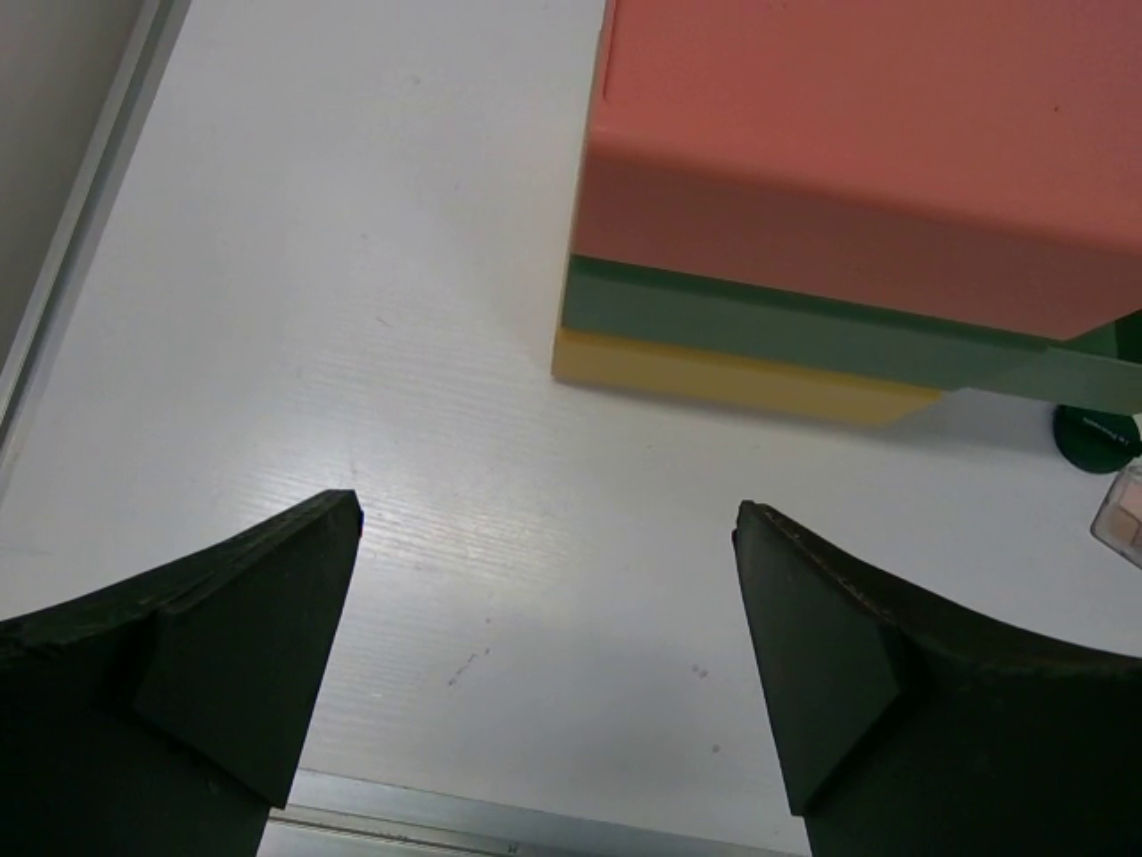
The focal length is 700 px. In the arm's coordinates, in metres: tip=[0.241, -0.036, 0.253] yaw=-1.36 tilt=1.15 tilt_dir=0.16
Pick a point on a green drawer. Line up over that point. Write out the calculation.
Green drawer: at (632, 302)
Spot straight below the gripper: (516, 582)
Gap right in the image ~ 0.042 m
Gap up in the image ~ 0.105 m
Image right, in the arm's axes = (cos(yaw), sin(yaw)) = (cos(-1.36), sin(-1.36)) = (0.209, -0.978)
Image up, in the arm's axes = (-sin(yaw), cos(yaw)) = (0.978, 0.209)
Move = gap right * image right + gap up * image up = 0.042 * (0.209, -0.978) + 0.105 * (0.978, 0.209) = (0.111, -0.019) m
New position = tip + move = (0.241, -0.036) + (0.111, -0.019) = (0.352, -0.055) m
Distance to move = sqrt(0.111**2 + (-0.019)**2) = 0.113 m
Lined up before moving (within 0.02 m)? 0.113 >= 0.02, so no
